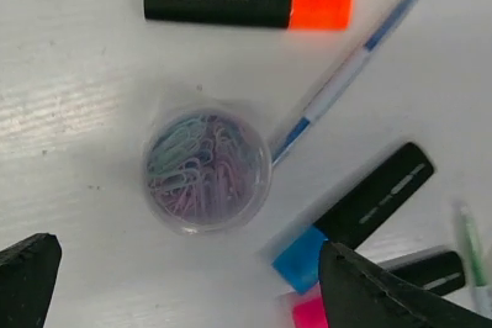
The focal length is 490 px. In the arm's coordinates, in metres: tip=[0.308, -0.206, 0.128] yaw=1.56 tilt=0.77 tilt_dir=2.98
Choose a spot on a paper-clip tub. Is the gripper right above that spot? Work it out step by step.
Paper-clip tub: pixel (205, 170)
Spot straight below the gripper: (168, 210)
Error right in the image ≈ 0.017 m
Error up in the image ≈ 0.019 m
Image right, in the arm's axes = (cos(yaw), sin(yaw)) = (cos(1.56), sin(1.56)) = (0.011, 1.000)
Image up, in the arm's axes = (-sin(yaw), cos(yaw)) = (-1.000, 0.011)
Move = error right · image right + error up · image up = 0.017 · (0.011, 1.000) + 0.019 · (-1.000, 0.011) = (-0.019, 0.017) m
New position = tip + move = (0.308, -0.206) + (-0.019, 0.017) = (0.289, -0.189) m
Length of the move = √((-0.019)² + 0.017²) = 0.025 m
Lined up (within 0.02 m)? 0.025 ≥ 0.02, so no
